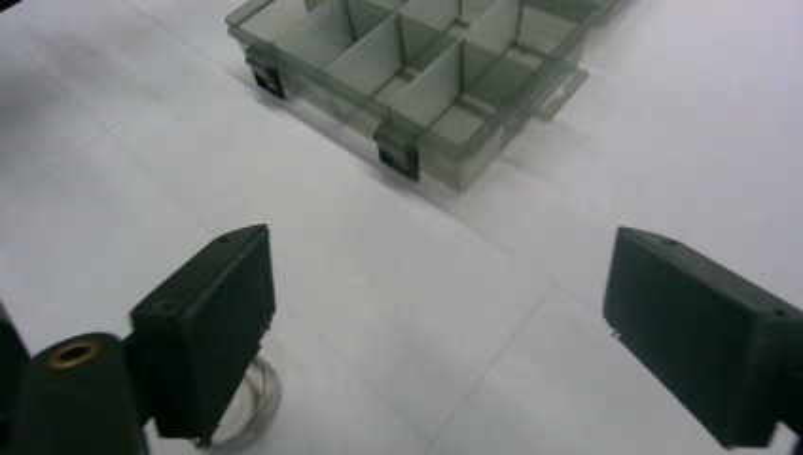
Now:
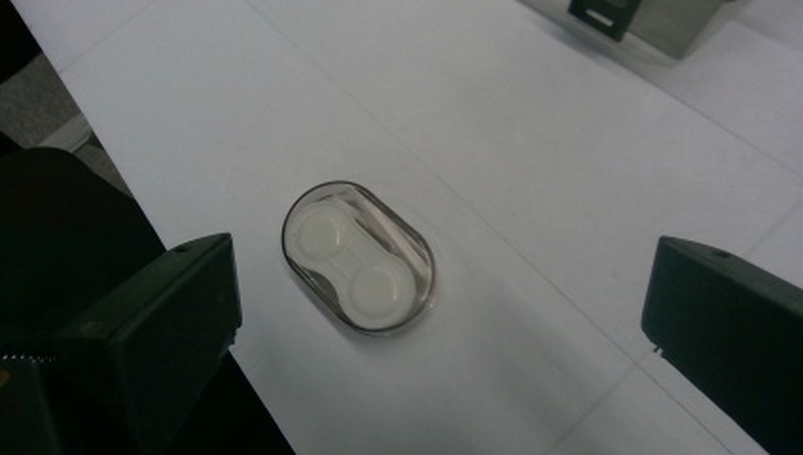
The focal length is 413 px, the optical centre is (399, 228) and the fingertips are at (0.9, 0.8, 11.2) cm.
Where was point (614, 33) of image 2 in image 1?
[410, 174]
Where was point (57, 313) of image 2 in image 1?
out of view
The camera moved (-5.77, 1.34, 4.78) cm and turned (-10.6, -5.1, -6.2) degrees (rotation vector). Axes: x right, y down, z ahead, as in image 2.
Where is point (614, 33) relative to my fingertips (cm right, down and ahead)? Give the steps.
Match in image 1: (410, 174)
Lens distortion: small
Without the rotation = (410, 174) rotated by (10.6, 5.1, 6.2) degrees = (459, 96)
Shift in x = 459 - 614 = -155 px
Pixels from centre = 459 - 399 = 60 px
Depth = (focal length * move right - pixels from centre * move ahead) / shift = (413 * (-5.77) - 60 * 4.78) / (-155) = (-2383.01 - 286.8) / (-155) = -2669.81 / (-155) = 17.2 cm
Right of the camera: about 9.1 cm
Down from the camera: about -8.2 cm
Offset = (right, down, depth) - fingertips = (9.1, -8.2, 17.2) - (0.9, 0.8, 11.2) = (8.2, -9.0, 6.0) cm
Would the fingertips close on that exact spot? no
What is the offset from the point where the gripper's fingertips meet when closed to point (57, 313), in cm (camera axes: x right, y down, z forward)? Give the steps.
Match in image 1: out of view, so can't triangulate
Depth: about 17.5 cm
Right of the camera: about -14.7 cm
Down from the camera: about 3.7 cm
Offset = (right, down, depth) - fingertips = (-14.7, 3.7, 17.5) - (0.9, 0.8, 11.2) = (-15.6, 2.9, 6.3) cm
Would the fingertips close on that exact spot? no
